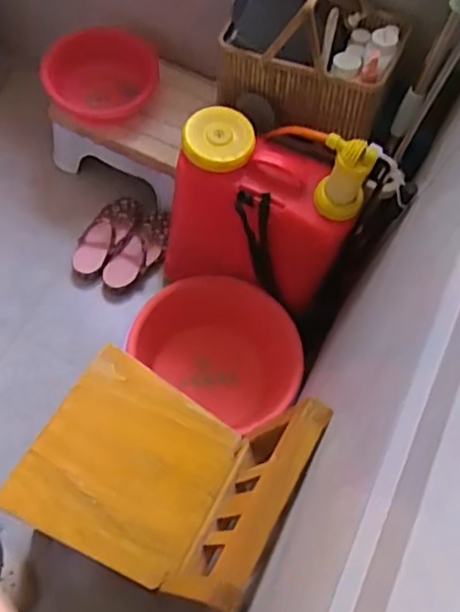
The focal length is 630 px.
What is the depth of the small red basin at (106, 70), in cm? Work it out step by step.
Opposite edges: (39, 75), (159, 75)
Physical size ≈ 26.2 cm
Size in the image = 159 - 39 = 120 px
Depth = focal length · physical size / size in the image = 630 · 26.2 / 120 = 137.6 cm
